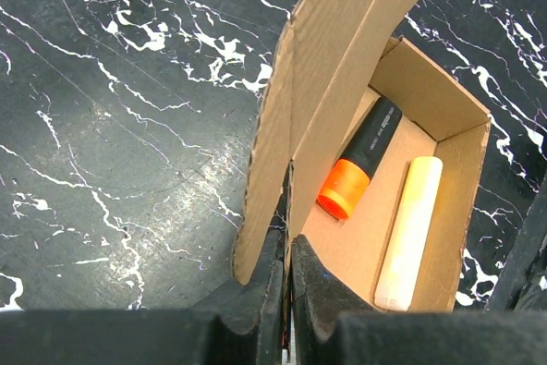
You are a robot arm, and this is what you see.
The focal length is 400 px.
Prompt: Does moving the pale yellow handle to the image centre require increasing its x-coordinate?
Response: No

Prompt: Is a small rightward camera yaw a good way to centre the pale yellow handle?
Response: Yes

